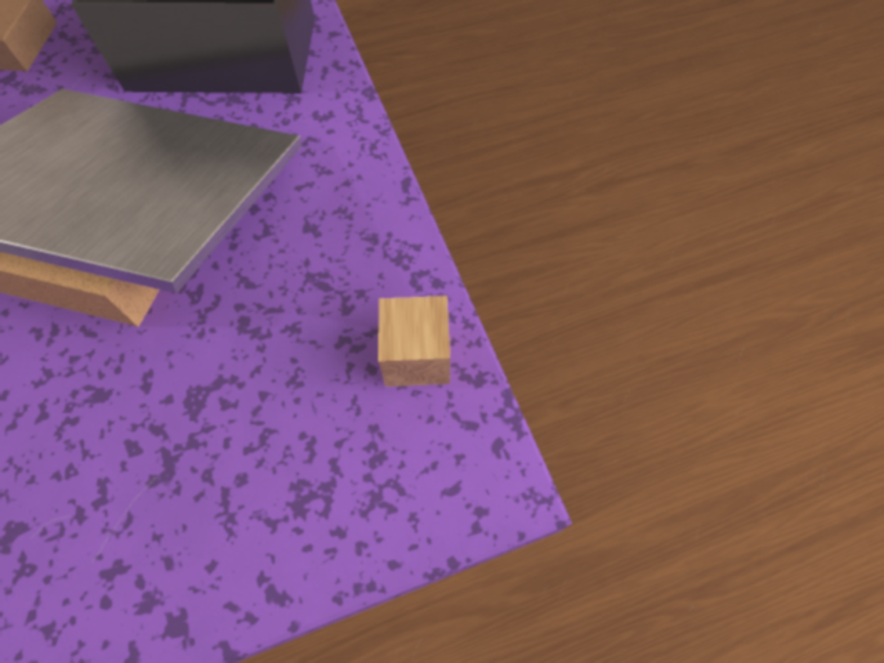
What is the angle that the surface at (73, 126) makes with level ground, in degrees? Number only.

17

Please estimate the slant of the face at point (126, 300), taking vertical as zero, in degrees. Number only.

0

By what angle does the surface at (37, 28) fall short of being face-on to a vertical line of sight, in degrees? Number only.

90

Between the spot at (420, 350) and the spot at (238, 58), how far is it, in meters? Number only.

0.228

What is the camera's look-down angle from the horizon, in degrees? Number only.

64

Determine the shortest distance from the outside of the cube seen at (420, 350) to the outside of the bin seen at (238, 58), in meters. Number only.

0.181

